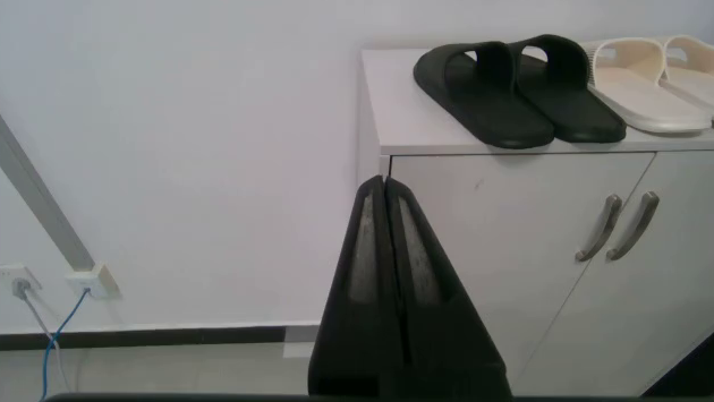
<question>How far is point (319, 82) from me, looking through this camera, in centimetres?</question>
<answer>49.5 cm</answer>
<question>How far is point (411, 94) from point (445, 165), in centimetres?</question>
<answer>9.7 cm</answer>
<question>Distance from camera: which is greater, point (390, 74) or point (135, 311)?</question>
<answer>point (135, 311)</answer>
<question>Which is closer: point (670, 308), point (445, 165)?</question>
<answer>point (445, 165)</answer>
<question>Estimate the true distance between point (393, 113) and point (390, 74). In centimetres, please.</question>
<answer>9.8 cm</answer>
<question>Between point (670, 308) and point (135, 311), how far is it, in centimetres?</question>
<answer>90.4 cm</answer>
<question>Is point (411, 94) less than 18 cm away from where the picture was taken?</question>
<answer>no</answer>
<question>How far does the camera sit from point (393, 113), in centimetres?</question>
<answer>31.6 cm</answer>
